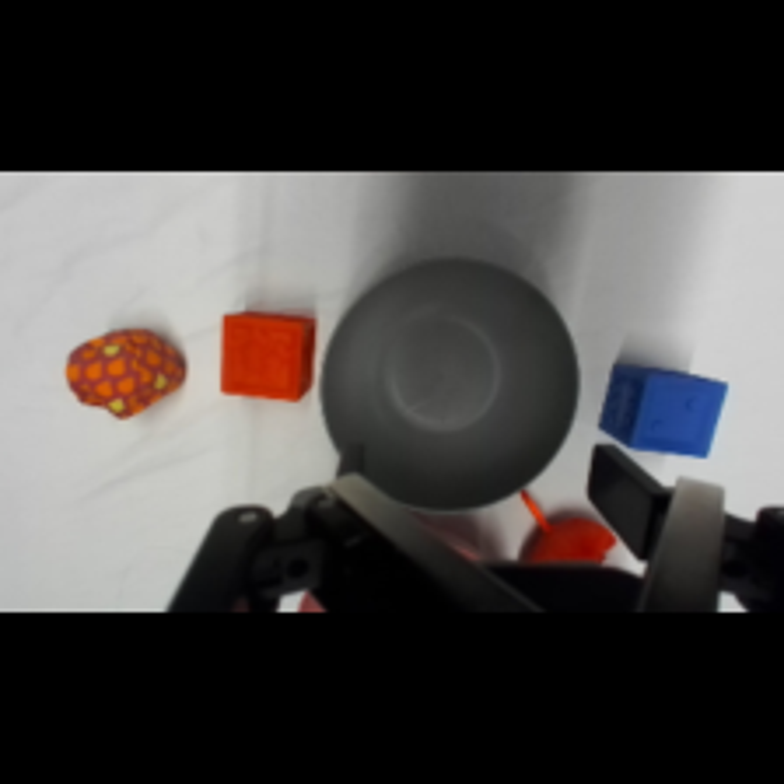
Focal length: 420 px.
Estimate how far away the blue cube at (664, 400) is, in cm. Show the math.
Actual size: about 5.6 cm
Edges: (654, 450), (670, 371)
Size in pixels = sqrt((670 - 654)^2 + (450 - 371)^2) = 81 px
Depth = focal length * actual size / size in pixels = 420 * 5.6 / 81 = 29.0 cm
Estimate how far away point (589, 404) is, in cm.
34.1
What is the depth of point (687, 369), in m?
0.335
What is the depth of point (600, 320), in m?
0.329
